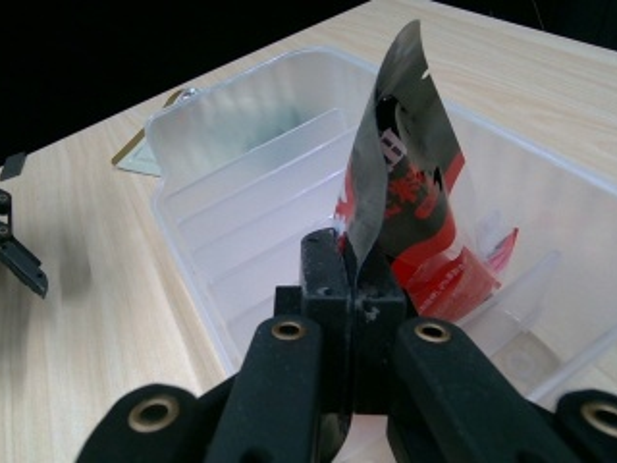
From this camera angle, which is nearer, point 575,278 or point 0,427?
point 575,278

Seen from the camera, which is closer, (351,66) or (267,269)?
(267,269)

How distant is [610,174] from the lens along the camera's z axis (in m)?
0.274

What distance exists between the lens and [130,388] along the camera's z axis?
23.1 centimetres

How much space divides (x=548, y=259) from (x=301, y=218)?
0.116 m

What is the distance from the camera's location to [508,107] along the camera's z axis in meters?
0.344

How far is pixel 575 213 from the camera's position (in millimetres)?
160

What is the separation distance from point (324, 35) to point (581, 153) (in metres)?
0.333

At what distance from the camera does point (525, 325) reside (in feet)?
0.665

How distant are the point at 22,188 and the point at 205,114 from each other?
0.264 metres

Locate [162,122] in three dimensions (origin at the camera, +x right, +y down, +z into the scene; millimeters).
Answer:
(-89, -66, 252)

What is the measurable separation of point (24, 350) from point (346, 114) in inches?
10.16

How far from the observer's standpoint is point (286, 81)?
0.916 feet

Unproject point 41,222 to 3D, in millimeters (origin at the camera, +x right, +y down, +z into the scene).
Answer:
(-234, -8, 358)

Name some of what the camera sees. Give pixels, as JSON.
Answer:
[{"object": "red-and-black snack packet", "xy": [402, 207]}]

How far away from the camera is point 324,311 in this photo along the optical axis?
0.076 metres

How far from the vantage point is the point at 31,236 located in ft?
1.141
